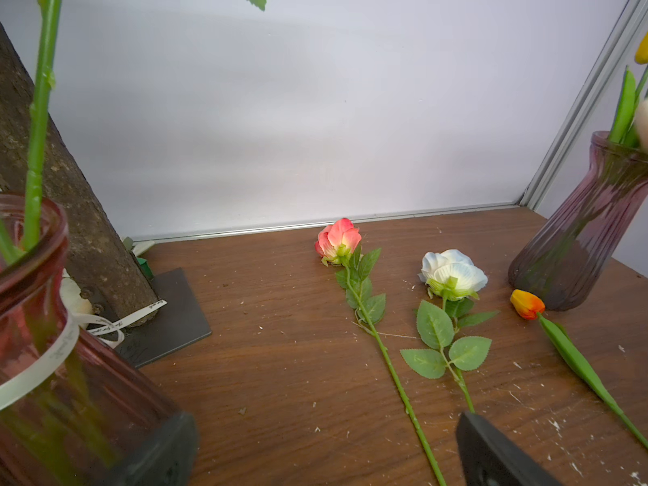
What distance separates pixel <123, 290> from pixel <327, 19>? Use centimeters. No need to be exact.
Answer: Just about 44 cm.
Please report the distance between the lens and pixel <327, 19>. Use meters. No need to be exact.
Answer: About 0.43 m.
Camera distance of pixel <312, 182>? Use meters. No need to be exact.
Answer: It's about 0.55 m away.
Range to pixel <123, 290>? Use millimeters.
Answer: Maybe 293 mm.
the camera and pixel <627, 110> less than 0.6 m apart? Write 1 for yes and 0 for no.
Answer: 1
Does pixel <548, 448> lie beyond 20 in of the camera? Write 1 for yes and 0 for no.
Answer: 0
